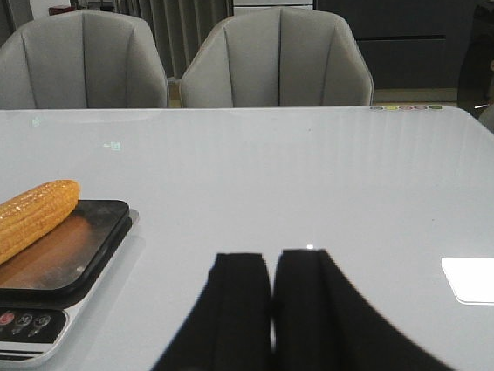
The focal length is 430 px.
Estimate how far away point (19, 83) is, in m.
1.187
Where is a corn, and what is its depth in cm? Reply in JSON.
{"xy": [15, 223], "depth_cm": 37.9}
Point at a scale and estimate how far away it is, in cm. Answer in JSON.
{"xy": [38, 291], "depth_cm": 34.4}
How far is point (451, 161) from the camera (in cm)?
64.8
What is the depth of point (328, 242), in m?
0.464
